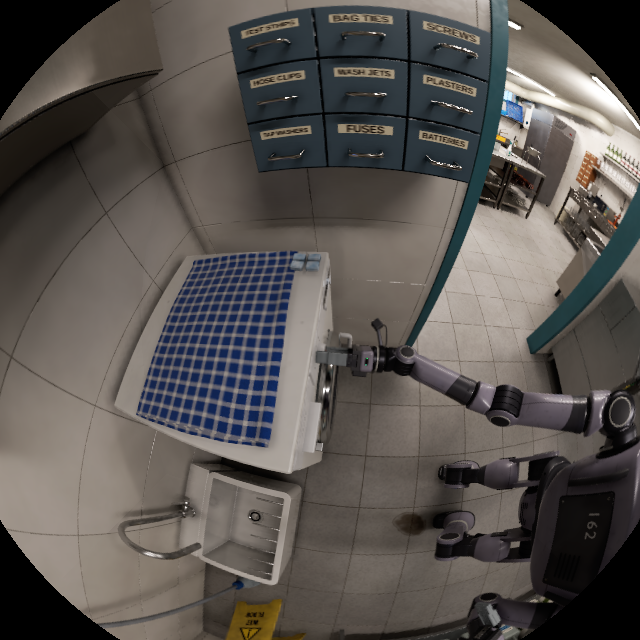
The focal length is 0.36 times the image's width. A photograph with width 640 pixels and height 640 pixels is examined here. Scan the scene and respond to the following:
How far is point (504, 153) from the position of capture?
194.3cm

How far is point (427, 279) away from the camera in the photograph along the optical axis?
87.3 centimetres

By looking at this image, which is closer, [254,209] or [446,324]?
[254,209]

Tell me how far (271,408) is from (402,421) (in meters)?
0.99

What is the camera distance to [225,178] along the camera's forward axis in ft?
1.99

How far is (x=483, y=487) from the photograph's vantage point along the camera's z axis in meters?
0.82

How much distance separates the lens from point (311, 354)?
501 mm

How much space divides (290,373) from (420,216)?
0.62 metres

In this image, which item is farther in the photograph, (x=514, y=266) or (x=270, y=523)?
(x=514, y=266)

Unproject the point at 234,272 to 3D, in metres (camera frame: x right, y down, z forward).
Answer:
(-0.264, -0.146, 0.657)

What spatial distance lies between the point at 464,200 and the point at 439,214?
0.10 metres

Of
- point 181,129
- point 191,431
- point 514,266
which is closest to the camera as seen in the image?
point 191,431

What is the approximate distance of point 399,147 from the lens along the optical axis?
321 mm

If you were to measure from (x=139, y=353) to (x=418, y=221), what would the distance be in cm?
97.6

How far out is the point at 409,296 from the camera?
0.98 metres

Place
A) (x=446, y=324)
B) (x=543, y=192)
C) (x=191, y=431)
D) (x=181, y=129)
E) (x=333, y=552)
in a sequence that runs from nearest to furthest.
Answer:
(x=191, y=431)
(x=181, y=129)
(x=333, y=552)
(x=446, y=324)
(x=543, y=192)

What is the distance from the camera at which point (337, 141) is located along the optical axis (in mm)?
333

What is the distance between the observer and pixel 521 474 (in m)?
0.79

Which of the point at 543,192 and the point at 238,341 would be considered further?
the point at 543,192

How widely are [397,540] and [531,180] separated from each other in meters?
5.84

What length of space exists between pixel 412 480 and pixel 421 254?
3.705 feet

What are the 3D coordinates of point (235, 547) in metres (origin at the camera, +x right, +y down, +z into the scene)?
(-0.445, 1.197, 0.704)

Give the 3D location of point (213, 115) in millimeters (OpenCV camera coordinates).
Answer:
(-308, -591, 415)
